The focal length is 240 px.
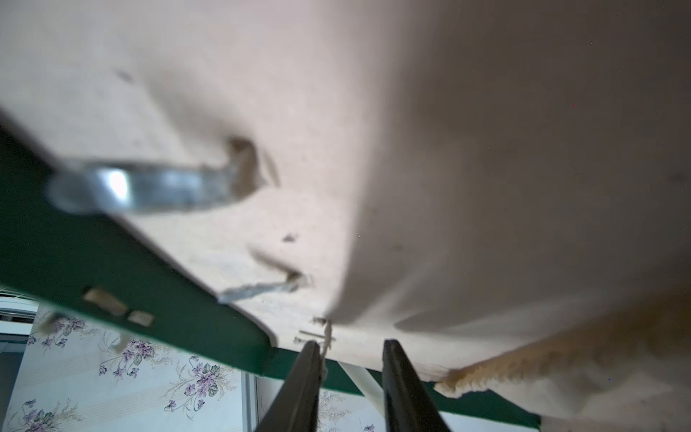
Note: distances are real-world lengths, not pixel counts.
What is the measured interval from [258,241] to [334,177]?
3.2 cm

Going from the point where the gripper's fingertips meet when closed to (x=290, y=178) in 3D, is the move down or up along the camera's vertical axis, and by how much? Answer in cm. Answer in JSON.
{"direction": "up", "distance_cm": 5.7}

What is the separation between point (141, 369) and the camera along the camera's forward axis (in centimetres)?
59.8

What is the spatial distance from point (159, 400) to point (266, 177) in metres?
0.796

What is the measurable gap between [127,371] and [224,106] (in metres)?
0.856

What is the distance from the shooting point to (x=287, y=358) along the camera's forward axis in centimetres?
15.7

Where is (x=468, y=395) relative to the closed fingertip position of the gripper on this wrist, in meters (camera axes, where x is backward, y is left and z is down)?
(-0.045, -0.069, 0.047)

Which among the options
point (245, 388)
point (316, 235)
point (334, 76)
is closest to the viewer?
point (334, 76)

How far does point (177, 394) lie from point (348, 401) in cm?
40.7

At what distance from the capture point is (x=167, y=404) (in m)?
0.567

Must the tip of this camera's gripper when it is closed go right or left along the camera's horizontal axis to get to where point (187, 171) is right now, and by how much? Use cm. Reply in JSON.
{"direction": "left", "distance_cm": 3.1}

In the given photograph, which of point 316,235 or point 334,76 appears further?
point 316,235

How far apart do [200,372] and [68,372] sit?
12.84 inches

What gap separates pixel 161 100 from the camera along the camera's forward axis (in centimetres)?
3.7

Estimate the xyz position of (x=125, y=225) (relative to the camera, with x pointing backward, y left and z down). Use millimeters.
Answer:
(-70, 65, 3)

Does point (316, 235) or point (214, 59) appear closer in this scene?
point (214, 59)

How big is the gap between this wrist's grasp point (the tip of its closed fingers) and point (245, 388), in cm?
61.2

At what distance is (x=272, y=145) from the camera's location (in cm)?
3.9

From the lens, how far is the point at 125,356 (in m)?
0.611

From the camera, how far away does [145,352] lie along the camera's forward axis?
61.3 centimetres

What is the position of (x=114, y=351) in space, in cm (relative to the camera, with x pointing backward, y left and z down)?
(-61.5, 59.4, 32.5)

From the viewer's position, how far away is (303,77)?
0.032 metres

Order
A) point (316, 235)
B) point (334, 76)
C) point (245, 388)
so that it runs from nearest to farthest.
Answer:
point (334, 76)
point (316, 235)
point (245, 388)

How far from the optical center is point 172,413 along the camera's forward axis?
1.832ft

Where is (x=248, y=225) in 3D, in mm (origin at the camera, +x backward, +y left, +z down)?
(-56, 23, 2)

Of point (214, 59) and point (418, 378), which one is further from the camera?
point (418, 378)

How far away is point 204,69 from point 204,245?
1.97 inches
